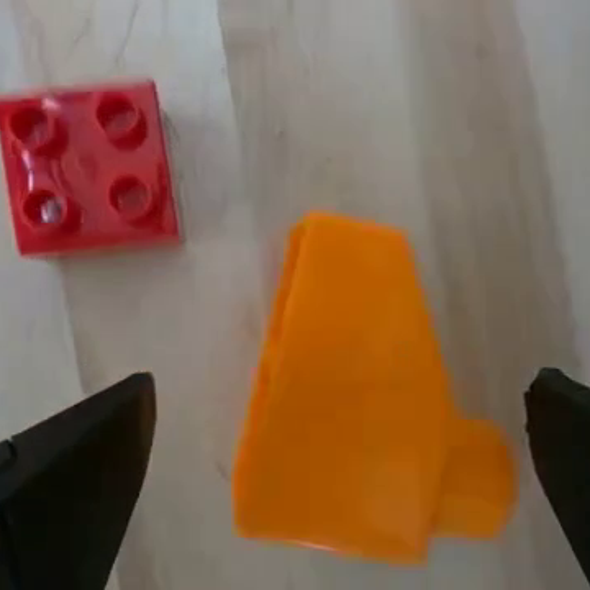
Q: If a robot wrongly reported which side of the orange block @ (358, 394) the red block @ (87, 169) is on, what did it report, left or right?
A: Right.
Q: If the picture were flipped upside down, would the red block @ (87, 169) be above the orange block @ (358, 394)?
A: No.
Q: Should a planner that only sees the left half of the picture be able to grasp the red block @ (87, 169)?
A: Yes.
